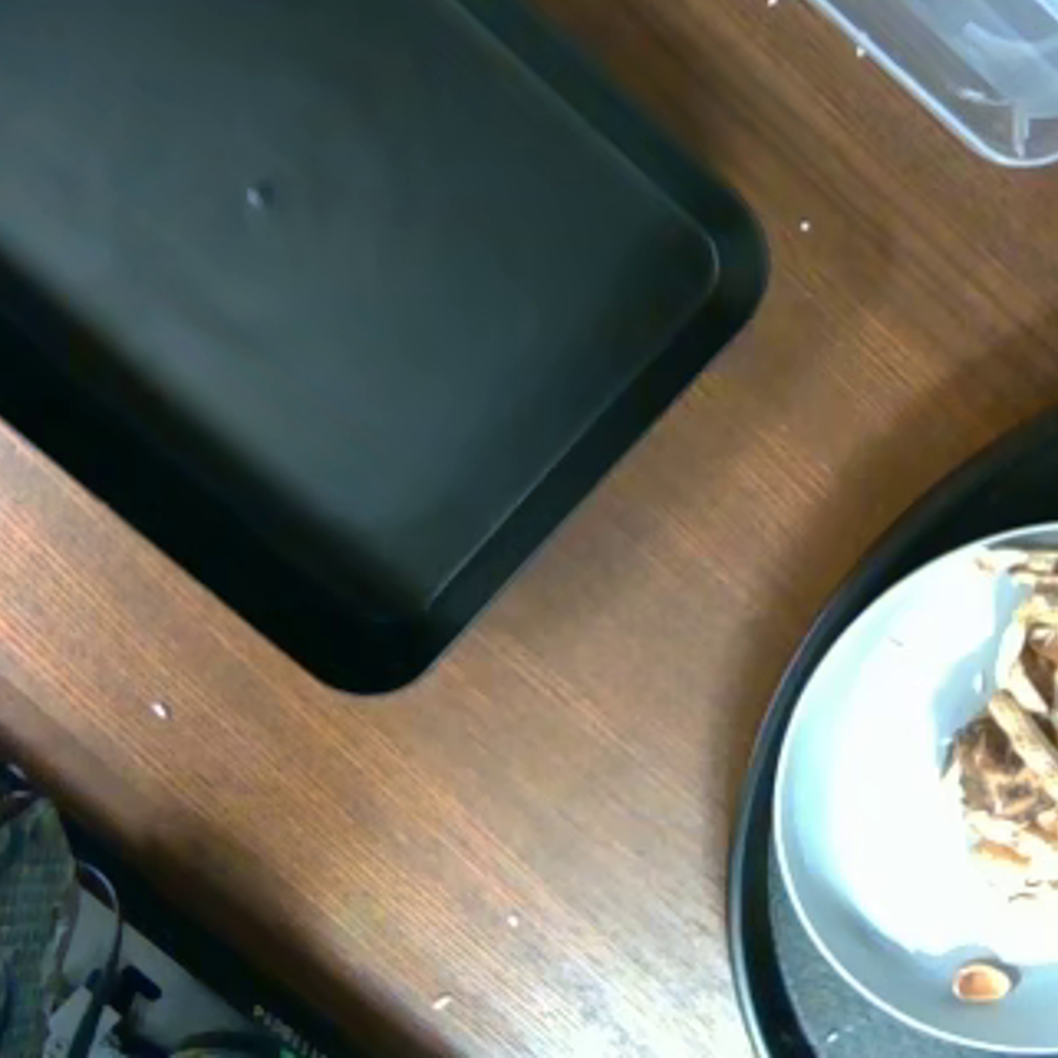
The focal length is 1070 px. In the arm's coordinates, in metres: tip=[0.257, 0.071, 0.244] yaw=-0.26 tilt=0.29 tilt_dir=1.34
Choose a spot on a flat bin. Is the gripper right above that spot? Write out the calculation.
Flat bin: at (255, 235)
Where the gripper would land: (605, 445)
Error right in the image ≈ -0.114 m
Error up in the image ≈ 0.065 m
Image right, in the arm's axes = (cos(yaw), sin(yaw)) = (cos(-0.26), sin(-0.26)) = (0.966, -0.257)
Image up, in the arm's axes = (-sin(yaw), cos(yaw)) = (0.257, 0.966)
Move = error right * image right + error up * image up = -0.114 * (0.966, -0.257) + 0.065 * (0.257, 0.966) = (-0.093, 0.092) m
New position = tip + move = (0.257, 0.071) + (-0.093, 0.092) = (0.164, 0.163) m
Length of the move = sqrt((-0.093)^2 + 0.092^2) = 0.131 m
Lined up (within 0.02 m)? 0.131 >= 0.02, so no
